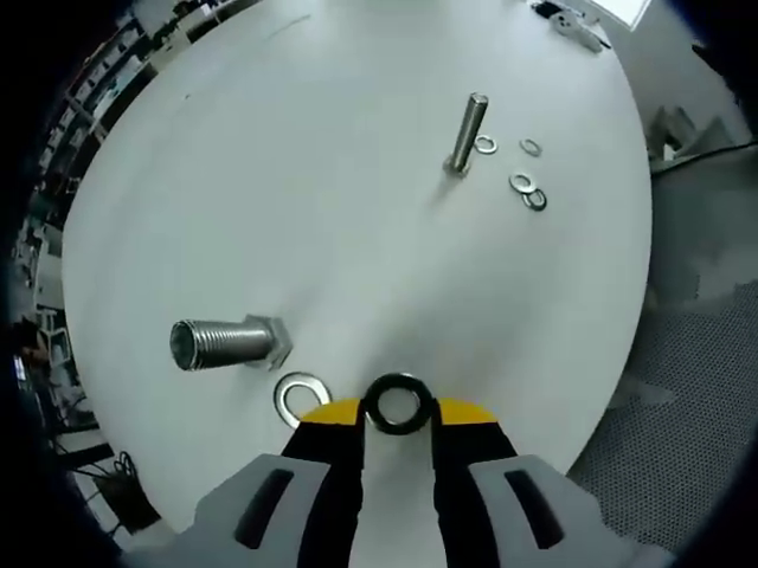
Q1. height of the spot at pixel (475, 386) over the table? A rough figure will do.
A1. ~0 centimeters

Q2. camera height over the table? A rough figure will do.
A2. ~13 centimeters

